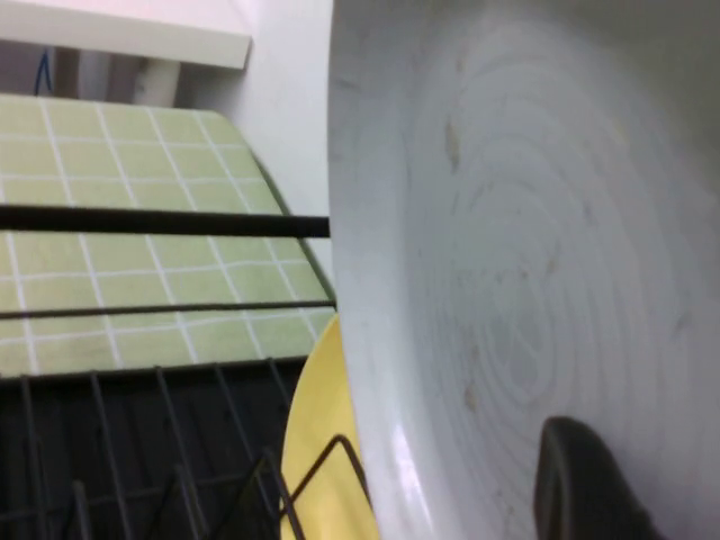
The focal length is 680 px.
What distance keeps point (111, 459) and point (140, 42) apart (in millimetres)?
444

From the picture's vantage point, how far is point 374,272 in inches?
8.49

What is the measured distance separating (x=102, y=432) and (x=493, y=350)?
20.4 cm

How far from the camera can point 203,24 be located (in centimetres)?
63.5

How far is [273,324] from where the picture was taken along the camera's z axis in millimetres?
429

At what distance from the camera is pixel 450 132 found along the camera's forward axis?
0.18m

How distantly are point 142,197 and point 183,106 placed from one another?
0.33 meters

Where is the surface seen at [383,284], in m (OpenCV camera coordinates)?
(0.008, 0.000, 0.215)

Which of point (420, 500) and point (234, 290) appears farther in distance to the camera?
point (234, 290)

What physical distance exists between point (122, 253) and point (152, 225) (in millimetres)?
182

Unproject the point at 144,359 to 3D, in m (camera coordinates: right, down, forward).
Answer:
(-0.118, 0.041, 0.378)

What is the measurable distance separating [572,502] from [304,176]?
511 millimetres

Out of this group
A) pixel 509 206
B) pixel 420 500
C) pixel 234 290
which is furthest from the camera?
pixel 234 290

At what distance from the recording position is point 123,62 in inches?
27.39

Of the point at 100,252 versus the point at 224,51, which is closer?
the point at 100,252

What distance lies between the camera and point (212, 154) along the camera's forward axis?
21.48 inches

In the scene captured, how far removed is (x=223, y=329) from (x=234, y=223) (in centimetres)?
14.7

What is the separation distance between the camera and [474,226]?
18.0cm

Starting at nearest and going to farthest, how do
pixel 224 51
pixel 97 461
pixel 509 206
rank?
1. pixel 509 206
2. pixel 97 461
3. pixel 224 51

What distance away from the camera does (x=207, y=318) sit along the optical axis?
0.41 m

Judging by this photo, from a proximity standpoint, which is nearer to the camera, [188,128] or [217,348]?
[217,348]

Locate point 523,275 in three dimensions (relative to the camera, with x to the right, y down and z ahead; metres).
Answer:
(0.040, -0.002, 0.162)

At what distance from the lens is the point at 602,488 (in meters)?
0.09
